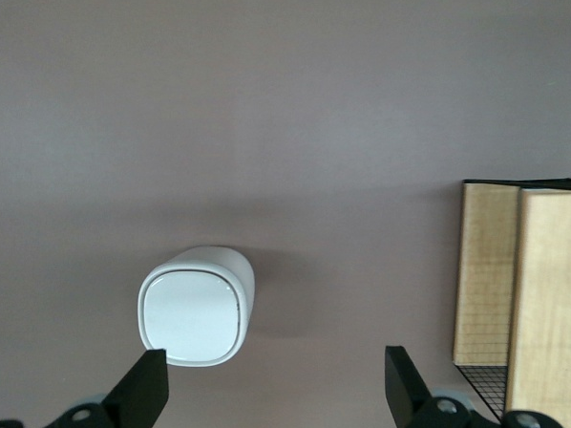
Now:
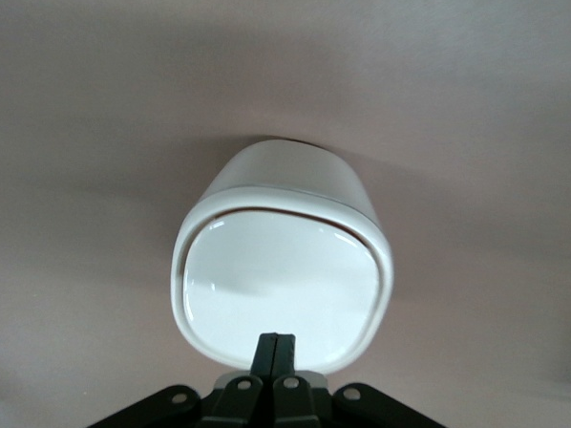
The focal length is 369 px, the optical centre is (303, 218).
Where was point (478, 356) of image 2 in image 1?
[373, 372]
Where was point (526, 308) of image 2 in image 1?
[387, 326]
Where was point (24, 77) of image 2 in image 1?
[71, 238]
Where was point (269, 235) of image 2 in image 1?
[181, 280]
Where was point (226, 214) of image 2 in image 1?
[161, 273]
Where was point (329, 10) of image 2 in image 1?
[216, 181]
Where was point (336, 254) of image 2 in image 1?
[212, 284]
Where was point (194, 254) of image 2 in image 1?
[148, 294]
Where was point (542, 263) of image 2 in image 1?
[381, 292]
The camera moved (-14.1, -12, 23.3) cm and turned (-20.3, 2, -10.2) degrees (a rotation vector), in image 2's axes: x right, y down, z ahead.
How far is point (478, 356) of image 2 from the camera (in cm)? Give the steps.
Match in image 1: (373, 372)
Lens distortion: small
Corrected for the turn = (373, 372) rotated by (20.3, -2, 10.2) degrees = (340, 241)
Disparity in x = 340 - 478 = -138 px
Pixels from centre = 340 - 303 = 37 px
Depth = (focal length * move right - pixels from centre * move ahead) / disparity = (369 * (-14.1) - 37 * 23.3) / (-138) = (-5202.9 - 862.1) / (-138) = -6065 / (-138) = 43.9 cm
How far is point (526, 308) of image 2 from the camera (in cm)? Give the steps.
Match in image 1: (387, 326)
Lens distortion: small
Corrected for the turn = (387, 326) rotated by (20.3, -2, 10.2) degrees = (362, 204)
Disparity in x = 362 - 526 = -164 px
Pixels from centre = 362 - 303 = 59 px
Depth = (focal length * move right - pixels from centre * move ahead) / disparity = (369 * (-14.1) - 59 * 23.3) / (-164) = (-5202.9 - 1374.7) / (-164) = -6577.6 / (-164) = 40.1 cm
